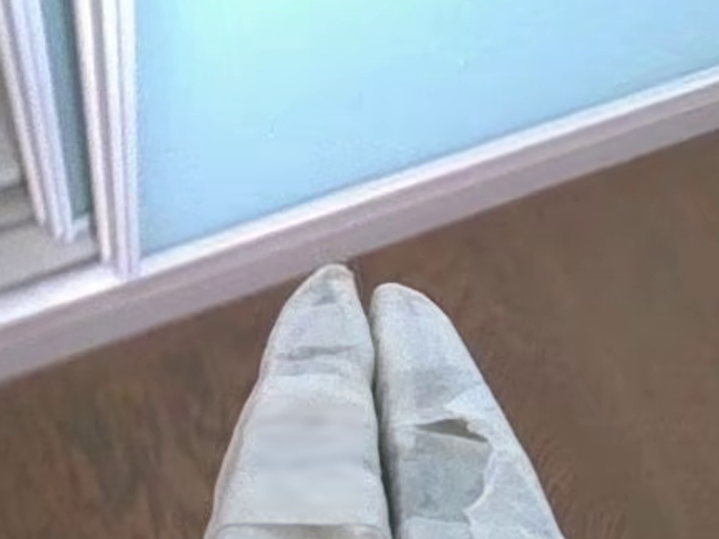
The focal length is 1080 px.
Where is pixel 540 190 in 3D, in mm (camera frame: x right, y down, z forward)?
(140, -61, 877)

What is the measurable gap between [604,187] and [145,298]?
15.67 inches

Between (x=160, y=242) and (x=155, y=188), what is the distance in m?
0.07

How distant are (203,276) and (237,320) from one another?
5.9 cm

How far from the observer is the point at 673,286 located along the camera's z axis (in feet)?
2.84

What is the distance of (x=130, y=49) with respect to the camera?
45.0 centimetres

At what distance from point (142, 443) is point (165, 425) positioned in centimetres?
2.0

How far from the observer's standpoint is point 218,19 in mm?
473

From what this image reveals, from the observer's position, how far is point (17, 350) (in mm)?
676

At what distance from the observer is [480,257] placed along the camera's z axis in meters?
0.84

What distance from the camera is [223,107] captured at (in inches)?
21.02

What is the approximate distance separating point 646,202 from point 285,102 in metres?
0.43

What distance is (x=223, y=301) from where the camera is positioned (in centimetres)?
74.2

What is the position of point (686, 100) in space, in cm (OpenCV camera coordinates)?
(23.0, -11.8, 80.7)

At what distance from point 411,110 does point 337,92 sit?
6.8 centimetres

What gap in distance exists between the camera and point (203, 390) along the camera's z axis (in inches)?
28.33

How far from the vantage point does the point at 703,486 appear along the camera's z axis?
79.8cm

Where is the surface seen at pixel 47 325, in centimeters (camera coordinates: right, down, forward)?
(-19.6, 3.5, 66.5)
